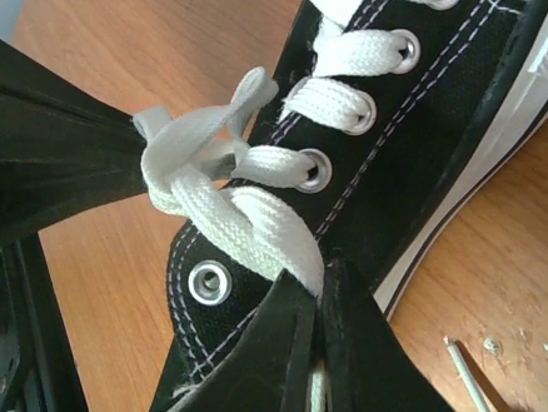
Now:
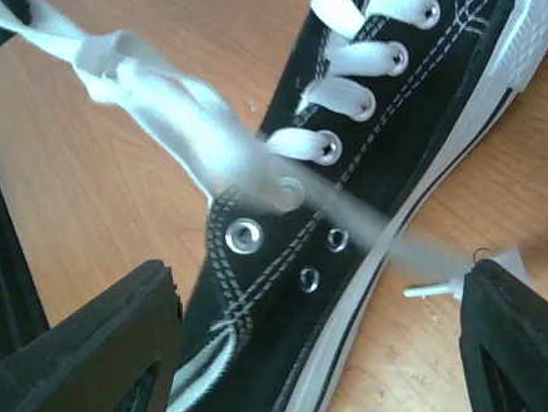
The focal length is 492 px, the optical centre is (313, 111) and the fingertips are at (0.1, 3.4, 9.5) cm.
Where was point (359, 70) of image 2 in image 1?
[352, 69]
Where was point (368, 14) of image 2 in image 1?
out of view
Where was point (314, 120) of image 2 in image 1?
[294, 136]
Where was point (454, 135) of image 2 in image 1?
[484, 148]
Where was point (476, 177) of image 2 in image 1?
[514, 197]
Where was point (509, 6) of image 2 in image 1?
out of view
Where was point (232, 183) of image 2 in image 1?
[189, 218]
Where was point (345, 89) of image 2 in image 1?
[334, 95]
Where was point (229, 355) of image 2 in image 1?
out of view
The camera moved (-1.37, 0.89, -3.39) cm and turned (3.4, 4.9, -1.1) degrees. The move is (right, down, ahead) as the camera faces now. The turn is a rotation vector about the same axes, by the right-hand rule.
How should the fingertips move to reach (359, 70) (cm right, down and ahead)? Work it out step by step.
In image 1: (352, 69)
Lens distortion: small
With the camera's turn undone = (352, 69) rotated by (-3.4, -4.9, 1.1) degrees = (310, 99)
Parallax in x = 310 − 359 = -49 px
Pixels from centre = 310 − 313 = -3 px
Depth = (focal length × move right − pixels from centre × move ahead) ÷ parallax = (492 × (-1.37) − (-3) × (-3.39)) ÷ (-49) = (-674.04 − 10.17) ÷ (-49) = -684.21 ÷ (-49) = 14.0 cm
Right of the camera = (x − centre x) × depth ÷ focal length = (359 − 313) × 14.0 ÷ 492 = 1.3 cm
Down from the camera = (y − centre y) × depth ÷ focal length = (70 − 111) × 14.0 ÷ 492 = -1.2 cm
From the fingertips = (right, down, depth) − fingertips = (1.3, -1.2, 14.0) − (0.1, 3.4, 9.5) = (1.2, -4.6, 4.5) cm
Between the fingers? no
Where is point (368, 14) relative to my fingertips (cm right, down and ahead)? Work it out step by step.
In image 1: out of view, so can't triangulate
Depth ≈ 14.8 cm
Right of the camera = (x − centre x) × depth ÷ focal length = (368 − 313) × 14.8 ÷ 492 = 1.7 cm
Down from the camera = (y − centre y) × depth ÷ focal length = (14 − 111) × 14.8 ÷ 492 = -2.9 cm
From the fingertips = (right, down, depth) − fingertips = (1.7, -2.9, 14.8) − (0.1, 3.4, 9.5) = (1.6, -6.3, 5.3) cm
Between the fingers? no
